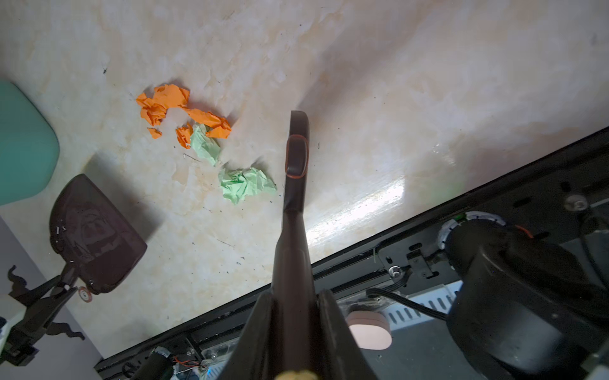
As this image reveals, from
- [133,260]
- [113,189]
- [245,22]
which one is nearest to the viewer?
[245,22]

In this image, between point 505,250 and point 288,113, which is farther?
point 288,113

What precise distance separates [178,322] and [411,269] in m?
0.456

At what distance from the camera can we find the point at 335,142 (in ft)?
0.875

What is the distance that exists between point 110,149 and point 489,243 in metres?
0.542

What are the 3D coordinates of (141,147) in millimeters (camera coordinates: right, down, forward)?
(-257, -51, 356)

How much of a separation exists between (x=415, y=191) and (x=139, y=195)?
1.448 feet

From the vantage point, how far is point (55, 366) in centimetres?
53.9

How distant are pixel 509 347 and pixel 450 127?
18.2cm

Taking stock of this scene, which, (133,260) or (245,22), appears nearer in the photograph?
(245,22)

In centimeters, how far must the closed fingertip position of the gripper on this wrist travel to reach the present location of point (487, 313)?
14.1

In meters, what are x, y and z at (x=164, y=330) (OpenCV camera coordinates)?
(-0.280, 0.301, 0.458)

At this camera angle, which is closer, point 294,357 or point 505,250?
point 294,357

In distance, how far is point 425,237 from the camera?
10.19 inches

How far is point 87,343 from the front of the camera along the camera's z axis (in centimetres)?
60.0

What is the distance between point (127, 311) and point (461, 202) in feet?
2.175

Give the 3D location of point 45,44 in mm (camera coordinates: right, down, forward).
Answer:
(-424, -216, 361)

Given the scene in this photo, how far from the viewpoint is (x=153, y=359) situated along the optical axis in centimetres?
43.4

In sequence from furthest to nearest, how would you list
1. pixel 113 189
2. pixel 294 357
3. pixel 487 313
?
pixel 113 189
pixel 487 313
pixel 294 357

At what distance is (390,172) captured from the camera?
0.844 ft

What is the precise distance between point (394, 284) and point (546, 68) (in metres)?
0.264

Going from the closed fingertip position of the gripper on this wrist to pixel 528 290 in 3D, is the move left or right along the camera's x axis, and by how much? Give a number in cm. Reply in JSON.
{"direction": "right", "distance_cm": 14.5}

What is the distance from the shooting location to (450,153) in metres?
0.235

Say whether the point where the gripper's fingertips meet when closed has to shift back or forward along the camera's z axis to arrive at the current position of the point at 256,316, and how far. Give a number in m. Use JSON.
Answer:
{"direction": "back", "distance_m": 0.024}

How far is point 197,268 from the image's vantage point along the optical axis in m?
0.386

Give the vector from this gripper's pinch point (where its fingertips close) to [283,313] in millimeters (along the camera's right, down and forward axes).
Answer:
(-3, -6, -18)

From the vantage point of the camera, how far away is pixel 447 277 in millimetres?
262
